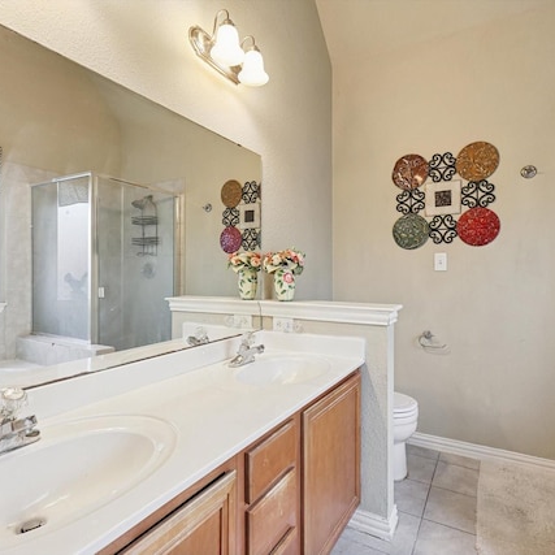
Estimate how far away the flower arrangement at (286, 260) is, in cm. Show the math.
Edge pixels: (262, 260), (304, 262)
Actual size ≈ 21.6 cm
Size in pixels = sqrt((304 - 262)^2 + (262 - 260)^2) = 42 px
Focal length ≈ 380 px
Distance = focal length * actual size / size in pixels = 380 * 21.6 / 42 = 195.4 cm
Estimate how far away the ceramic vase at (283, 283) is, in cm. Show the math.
Edge pixels: (284, 269), (284, 301)
Actual size ≈ 16.4 cm
Size in pixels = 301 - 269 = 32 px
Distance = focal length * actual size / size in pixels = 380 * 16.4 / 32 = 194.7 cm
